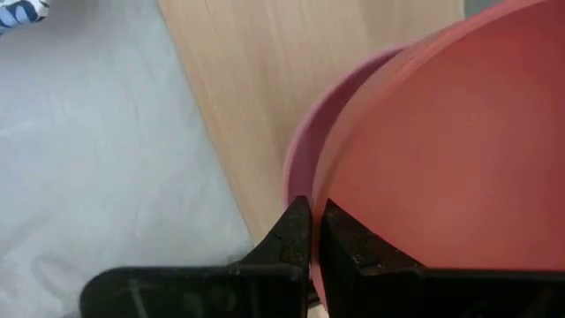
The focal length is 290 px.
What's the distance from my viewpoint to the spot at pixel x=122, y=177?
It's about 10.1 inches away.
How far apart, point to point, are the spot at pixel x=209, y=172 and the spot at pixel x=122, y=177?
The distance is about 3.1 inches.
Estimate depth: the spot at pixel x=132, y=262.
That's 11.2 inches.
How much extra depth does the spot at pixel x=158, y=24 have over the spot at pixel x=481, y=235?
Approximately 3.2 inches.
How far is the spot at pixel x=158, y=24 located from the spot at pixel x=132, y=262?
About 8.9 inches apart.
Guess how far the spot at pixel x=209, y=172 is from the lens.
Its depth is about 10.7 inches.
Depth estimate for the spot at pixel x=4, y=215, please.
About 9.8 inches from the camera.
